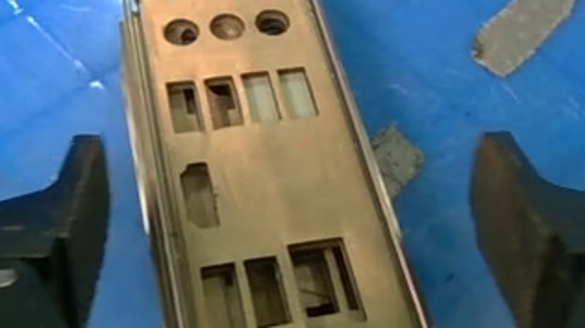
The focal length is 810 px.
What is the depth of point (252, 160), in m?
0.170
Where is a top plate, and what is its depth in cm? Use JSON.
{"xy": [284, 249], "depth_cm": 15.8}
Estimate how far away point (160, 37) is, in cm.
18.5
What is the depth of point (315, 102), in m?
0.179
